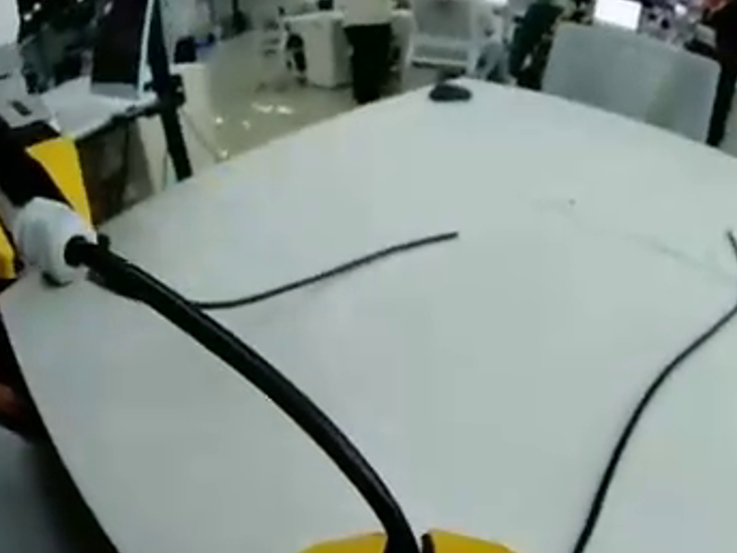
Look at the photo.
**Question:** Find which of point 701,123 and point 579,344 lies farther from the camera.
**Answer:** point 701,123

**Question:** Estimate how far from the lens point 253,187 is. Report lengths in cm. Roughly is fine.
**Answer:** 62 centimetres

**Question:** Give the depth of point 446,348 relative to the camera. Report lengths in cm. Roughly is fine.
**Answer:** 36 centimetres

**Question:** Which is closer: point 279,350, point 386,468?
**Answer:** point 386,468

